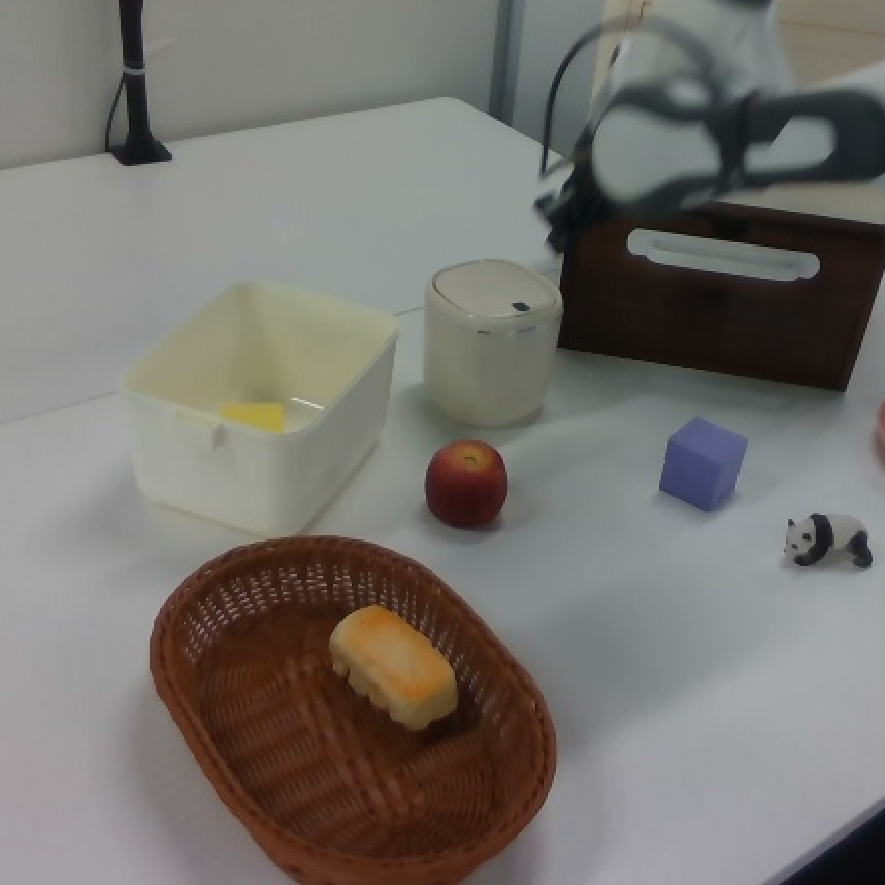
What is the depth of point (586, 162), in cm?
109.6
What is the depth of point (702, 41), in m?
0.94
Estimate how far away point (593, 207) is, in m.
1.14
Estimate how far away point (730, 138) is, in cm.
83.6
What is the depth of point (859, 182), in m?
0.79
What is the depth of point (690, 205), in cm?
93.1
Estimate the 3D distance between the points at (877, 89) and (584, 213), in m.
0.42
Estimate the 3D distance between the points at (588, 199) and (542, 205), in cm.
4.4
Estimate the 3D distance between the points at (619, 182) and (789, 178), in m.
0.14
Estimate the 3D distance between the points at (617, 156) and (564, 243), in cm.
30.6
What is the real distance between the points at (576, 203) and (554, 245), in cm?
9.2
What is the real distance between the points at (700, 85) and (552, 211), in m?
0.24
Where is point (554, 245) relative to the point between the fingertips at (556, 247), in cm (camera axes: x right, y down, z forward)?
-0.3, 0.1, -2.2
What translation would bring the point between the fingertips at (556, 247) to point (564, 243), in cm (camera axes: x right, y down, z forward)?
0.6, -0.1, -2.4
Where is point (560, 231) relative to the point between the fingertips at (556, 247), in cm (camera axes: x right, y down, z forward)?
-0.1, -0.6, -7.2
